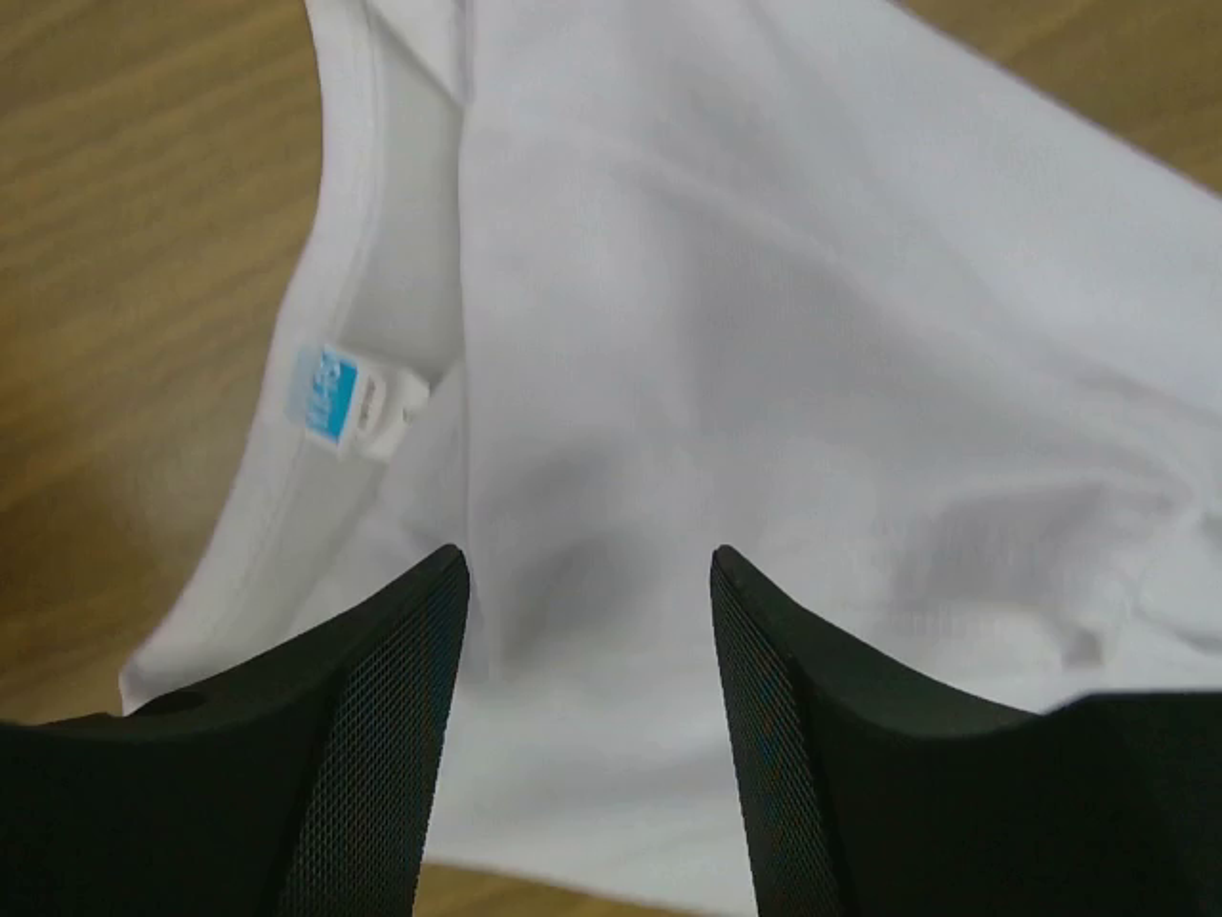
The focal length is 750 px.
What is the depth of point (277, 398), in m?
0.182
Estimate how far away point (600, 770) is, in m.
0.206
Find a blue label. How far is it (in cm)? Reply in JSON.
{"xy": [333, 383], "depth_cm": 18.1}
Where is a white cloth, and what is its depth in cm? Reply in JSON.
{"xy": [821, 300], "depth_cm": 18.5}
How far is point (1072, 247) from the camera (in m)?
0.185
